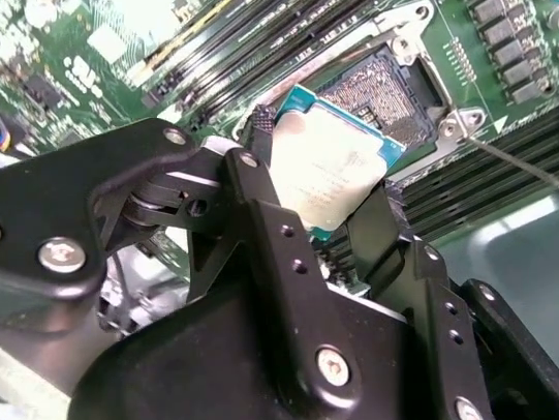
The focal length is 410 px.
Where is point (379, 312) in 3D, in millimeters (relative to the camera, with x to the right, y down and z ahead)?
(22, 22, 90)

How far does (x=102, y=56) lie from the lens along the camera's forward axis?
180mm

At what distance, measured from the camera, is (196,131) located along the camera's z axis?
0.198 m

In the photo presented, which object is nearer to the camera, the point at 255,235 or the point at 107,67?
the point at 255,235

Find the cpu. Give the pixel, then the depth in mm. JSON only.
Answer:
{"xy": [339, 154], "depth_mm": 142}

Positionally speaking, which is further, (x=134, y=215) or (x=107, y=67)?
(x=107, y=67)

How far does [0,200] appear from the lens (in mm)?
64

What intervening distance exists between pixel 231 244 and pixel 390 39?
0.392ft

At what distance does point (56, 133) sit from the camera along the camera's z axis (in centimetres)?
20.4

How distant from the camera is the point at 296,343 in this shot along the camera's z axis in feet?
0.204

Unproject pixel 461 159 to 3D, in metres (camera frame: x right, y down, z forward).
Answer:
(0.089, -0.025, 0.198)

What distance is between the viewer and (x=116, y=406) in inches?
2.01

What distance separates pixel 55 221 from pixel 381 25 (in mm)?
147

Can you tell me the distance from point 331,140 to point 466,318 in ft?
0.234

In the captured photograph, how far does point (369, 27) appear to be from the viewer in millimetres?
165

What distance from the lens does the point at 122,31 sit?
6.81 inches

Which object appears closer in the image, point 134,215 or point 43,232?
point 43,232

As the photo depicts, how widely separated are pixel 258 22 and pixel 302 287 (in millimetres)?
129
